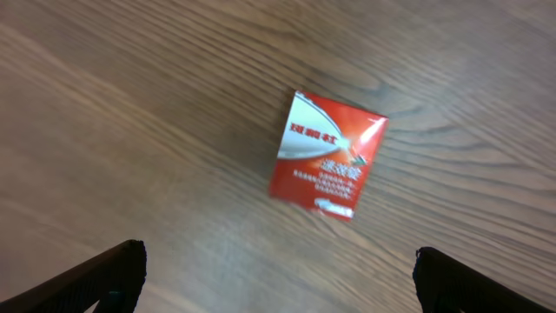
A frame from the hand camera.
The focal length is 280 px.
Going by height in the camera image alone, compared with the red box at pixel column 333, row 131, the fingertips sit lower.
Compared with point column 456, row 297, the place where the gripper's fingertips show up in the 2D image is higher.
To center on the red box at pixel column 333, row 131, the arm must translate right.
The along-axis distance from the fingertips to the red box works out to 12.8 centimeters.
